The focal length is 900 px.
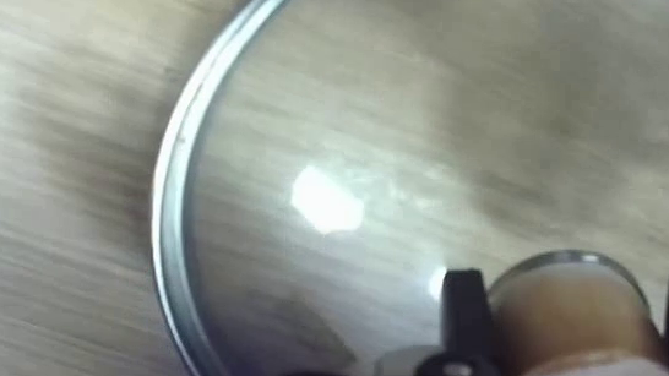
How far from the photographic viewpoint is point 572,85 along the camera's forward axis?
19.2 centimetres

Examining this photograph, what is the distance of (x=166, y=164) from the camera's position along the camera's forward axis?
20.2 cm

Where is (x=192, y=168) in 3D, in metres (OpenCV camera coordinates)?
(-0.031, -0.004, 0.205)

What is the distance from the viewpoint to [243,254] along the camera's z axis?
21.7 centimetres

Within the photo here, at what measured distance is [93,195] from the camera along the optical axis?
0.212 meters

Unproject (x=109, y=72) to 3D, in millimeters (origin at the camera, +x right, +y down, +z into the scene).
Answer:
(-47, -24, 197)

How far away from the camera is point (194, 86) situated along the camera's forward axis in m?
0.194

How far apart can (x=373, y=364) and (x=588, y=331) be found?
0.288 ft

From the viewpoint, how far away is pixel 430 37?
189mm

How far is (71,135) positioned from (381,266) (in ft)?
0.249

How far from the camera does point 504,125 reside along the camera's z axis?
0.197 meters

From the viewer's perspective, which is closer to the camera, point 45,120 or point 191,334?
point 45,120

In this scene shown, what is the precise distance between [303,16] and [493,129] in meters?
0.048

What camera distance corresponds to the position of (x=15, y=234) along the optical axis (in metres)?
0.218

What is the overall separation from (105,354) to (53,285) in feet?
0.076

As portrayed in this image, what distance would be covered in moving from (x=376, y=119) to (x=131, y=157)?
56 millimetres

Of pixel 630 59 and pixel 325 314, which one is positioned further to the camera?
pixel 325 314

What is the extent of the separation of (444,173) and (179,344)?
77 mm

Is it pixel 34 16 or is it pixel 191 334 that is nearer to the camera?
pixel 34 16

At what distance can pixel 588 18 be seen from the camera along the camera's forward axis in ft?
0.608

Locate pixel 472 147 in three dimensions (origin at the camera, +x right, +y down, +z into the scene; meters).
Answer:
(0.031, -0.009, 0.200)
